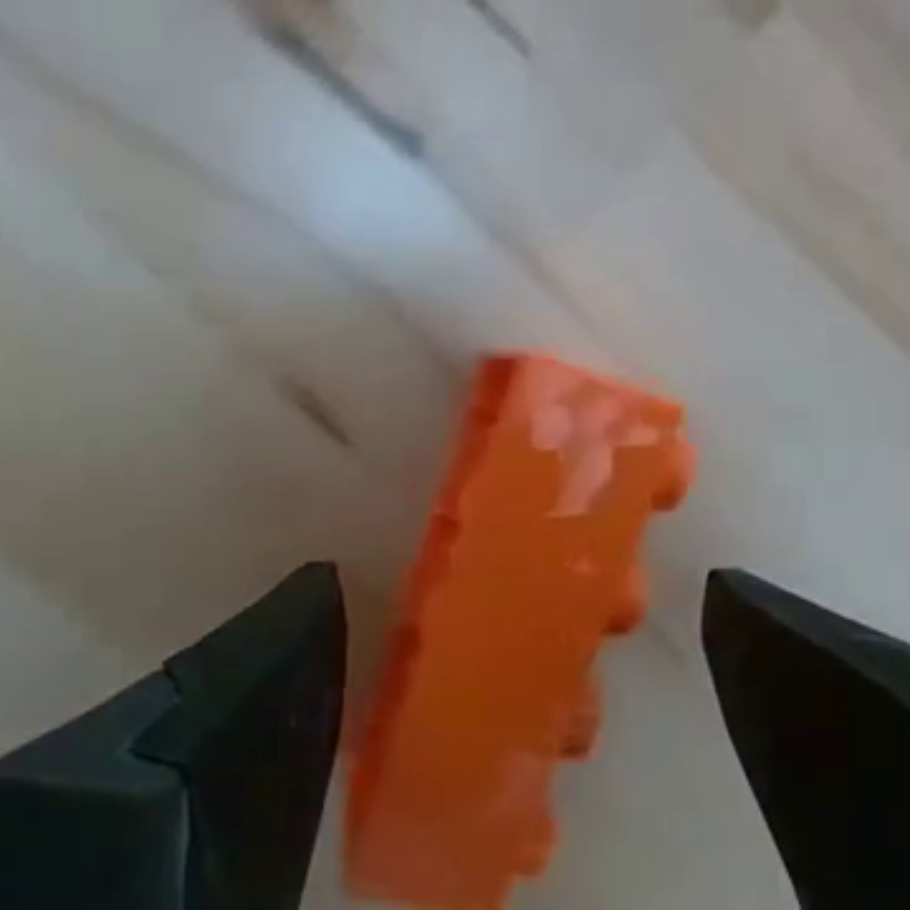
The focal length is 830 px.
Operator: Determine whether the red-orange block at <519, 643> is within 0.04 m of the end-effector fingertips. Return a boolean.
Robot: True
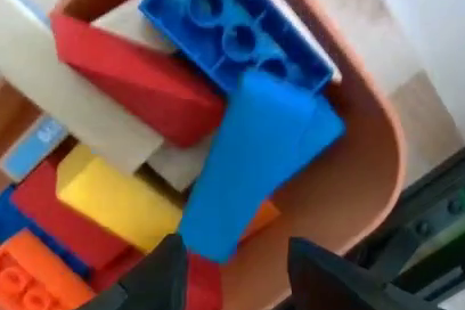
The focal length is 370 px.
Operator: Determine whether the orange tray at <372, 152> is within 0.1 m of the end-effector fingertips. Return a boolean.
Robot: True
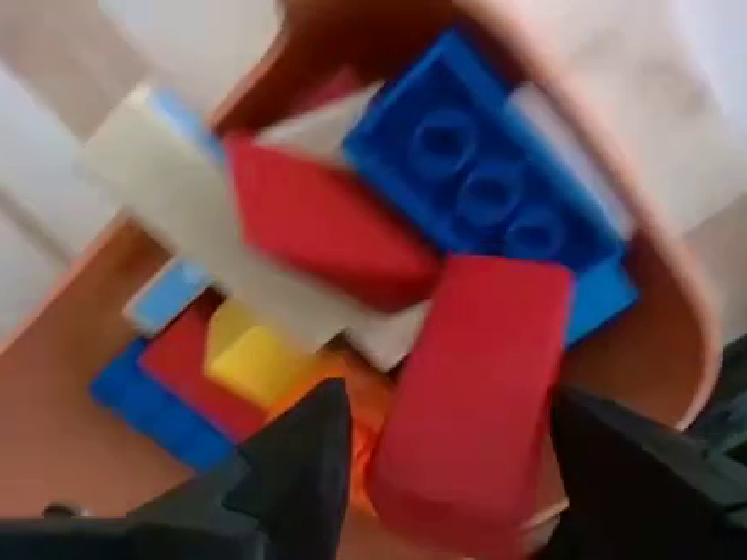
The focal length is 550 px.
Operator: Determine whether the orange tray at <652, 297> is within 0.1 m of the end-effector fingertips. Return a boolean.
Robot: True
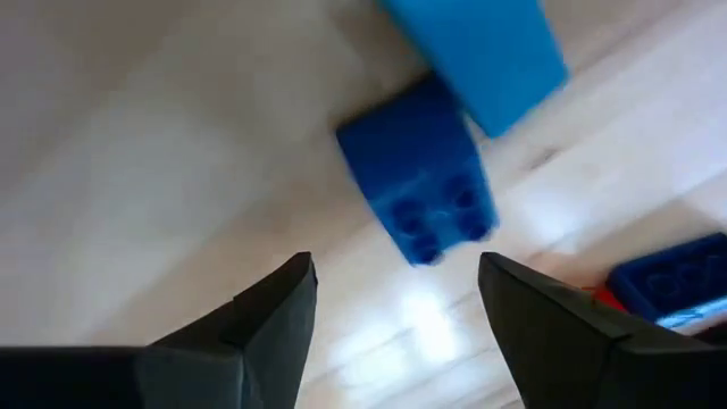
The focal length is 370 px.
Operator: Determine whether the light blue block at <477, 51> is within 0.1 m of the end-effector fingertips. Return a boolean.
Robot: True
